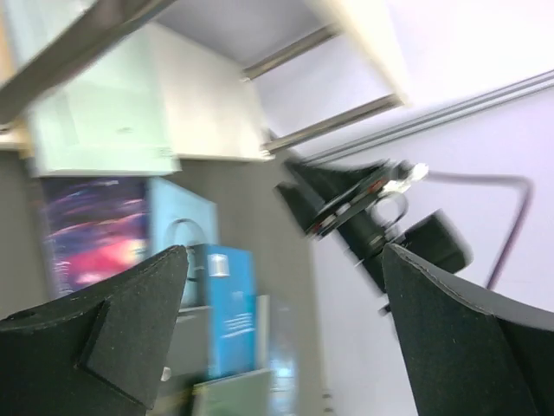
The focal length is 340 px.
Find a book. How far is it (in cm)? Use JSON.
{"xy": [95, 217], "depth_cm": 38.0}
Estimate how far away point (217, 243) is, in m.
0.577
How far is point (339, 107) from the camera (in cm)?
84.2
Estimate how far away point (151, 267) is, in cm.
11.3
